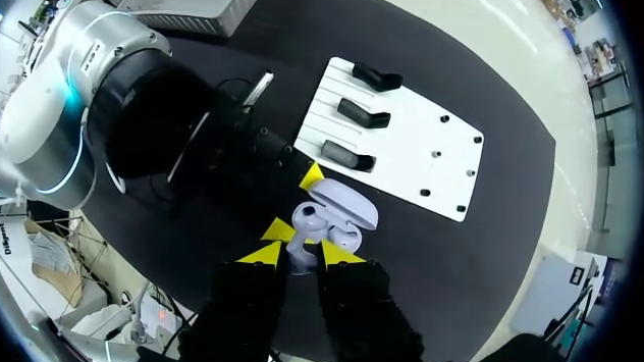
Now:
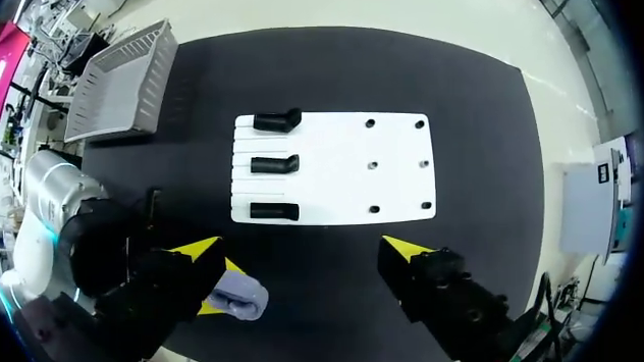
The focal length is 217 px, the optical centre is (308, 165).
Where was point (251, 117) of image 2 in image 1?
[348, 63]
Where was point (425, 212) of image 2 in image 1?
[457, 214]
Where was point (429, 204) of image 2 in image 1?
[463, 208]
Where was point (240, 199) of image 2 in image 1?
[311, 133]
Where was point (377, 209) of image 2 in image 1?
[427, 193]
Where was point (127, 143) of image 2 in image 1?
[190, 37]
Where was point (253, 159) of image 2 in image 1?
[343, 99]
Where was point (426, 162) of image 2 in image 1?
[473, 173]
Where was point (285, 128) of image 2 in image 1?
[379, 88]
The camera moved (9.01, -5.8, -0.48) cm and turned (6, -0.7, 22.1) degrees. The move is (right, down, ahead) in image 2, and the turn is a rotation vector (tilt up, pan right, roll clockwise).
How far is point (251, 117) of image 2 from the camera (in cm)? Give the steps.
Match in image 1: (348, 63)
Lens distortion: too large to triangulate
Depth by eye ≈ 31.0 cm
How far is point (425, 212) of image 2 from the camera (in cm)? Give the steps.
Match in image 1: (457, 214)
Lens distortion: too large to triangulate
Depth by eye ≈ 27.6 cm
